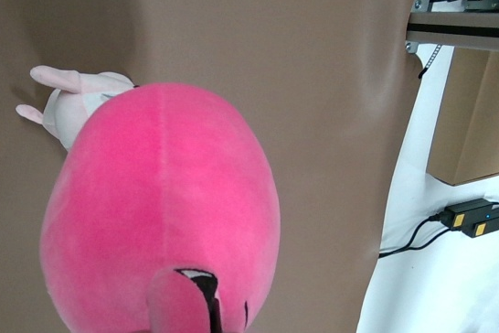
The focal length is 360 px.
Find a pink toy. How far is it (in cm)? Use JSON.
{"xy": [164, 188], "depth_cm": 16.7}
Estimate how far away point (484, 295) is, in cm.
102.1
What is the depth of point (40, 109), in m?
0.461
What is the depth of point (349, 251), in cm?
75.7
